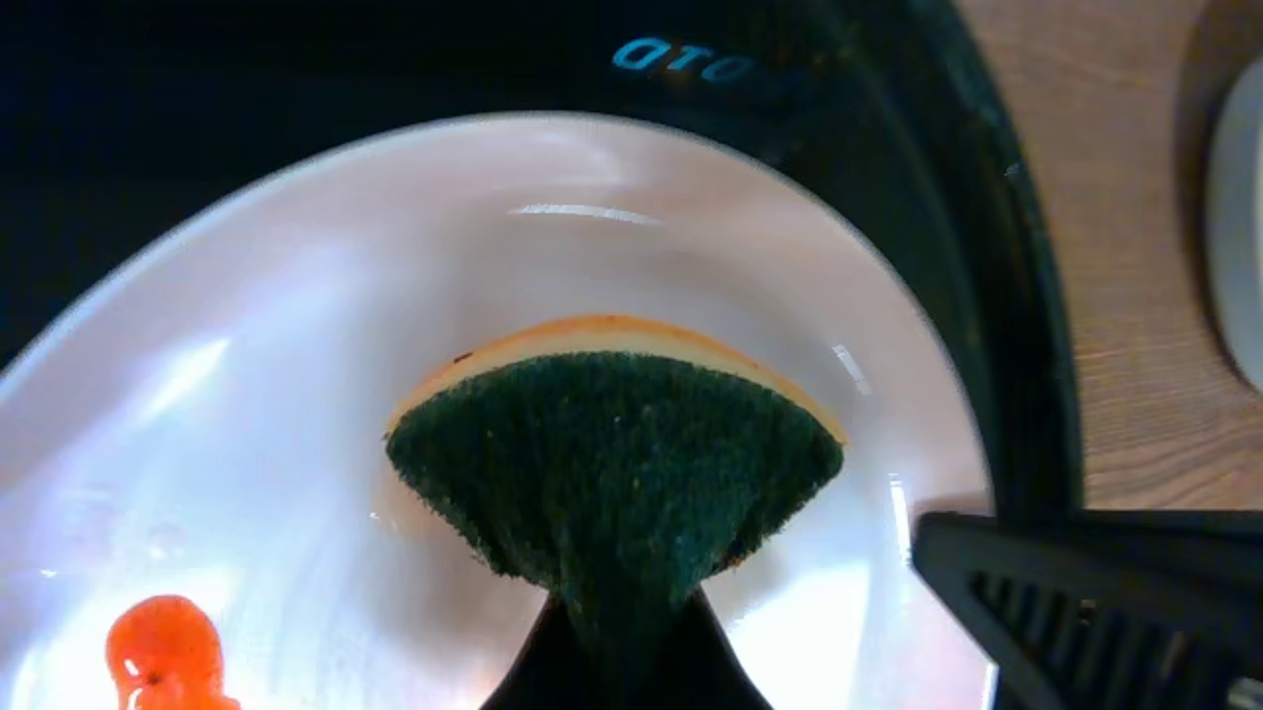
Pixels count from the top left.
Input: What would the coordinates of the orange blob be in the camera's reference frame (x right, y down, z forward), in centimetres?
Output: [-7.4, 4.7, 10.0]
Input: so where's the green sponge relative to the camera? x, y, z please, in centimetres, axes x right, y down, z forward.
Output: [-0.2, 1.3, 7.7]
